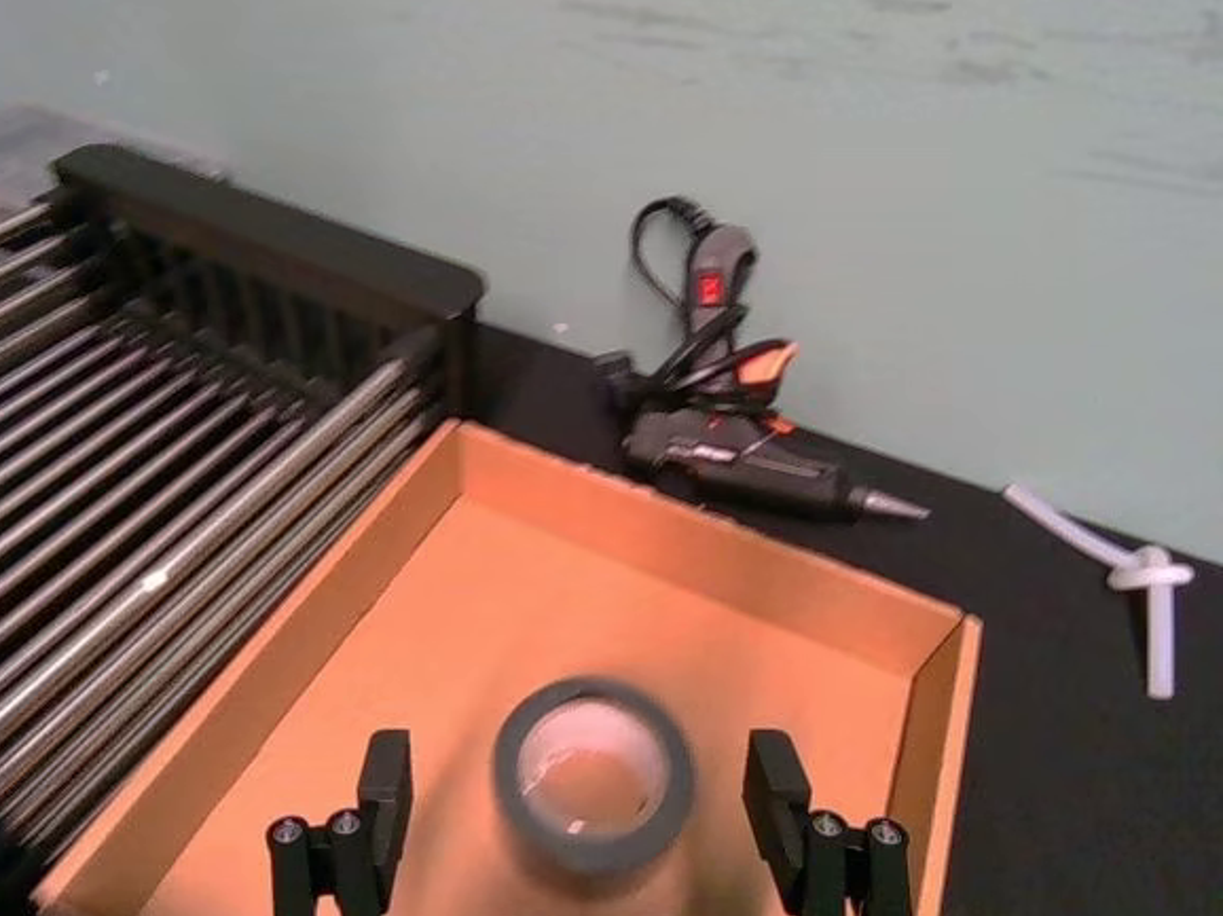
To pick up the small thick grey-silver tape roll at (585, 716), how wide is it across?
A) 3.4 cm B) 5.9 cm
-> B) 5.9 cm
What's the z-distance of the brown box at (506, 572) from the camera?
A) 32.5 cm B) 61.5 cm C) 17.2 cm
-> A) 32.5 cm
